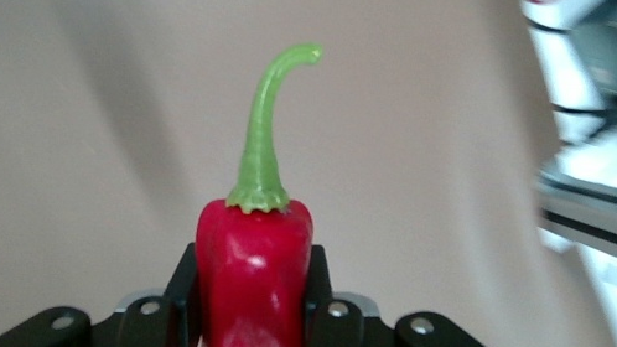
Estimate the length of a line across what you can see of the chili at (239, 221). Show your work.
Real size ≈ 3.4 cm
Opposite edges: (198, 220), (312, 225)
Size in the image = √((312 − 198)² + (225 − 220)²) = 114 px
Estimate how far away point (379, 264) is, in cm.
39.8
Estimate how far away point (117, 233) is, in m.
0.345
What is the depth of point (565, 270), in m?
0.445
